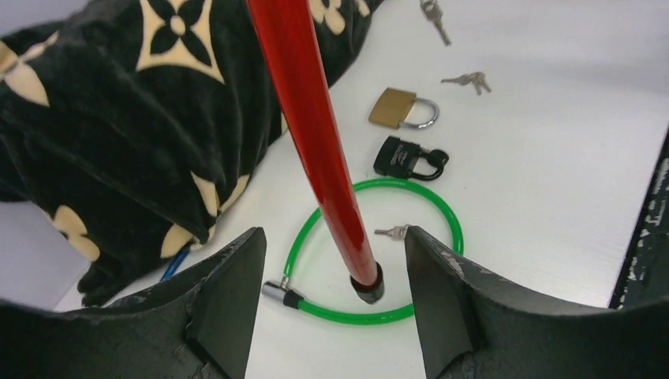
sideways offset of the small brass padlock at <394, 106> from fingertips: right by 3.5 inches
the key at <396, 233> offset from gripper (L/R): right by 3.0 inches
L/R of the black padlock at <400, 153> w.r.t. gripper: right
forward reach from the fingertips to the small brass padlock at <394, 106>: 13.9 inches
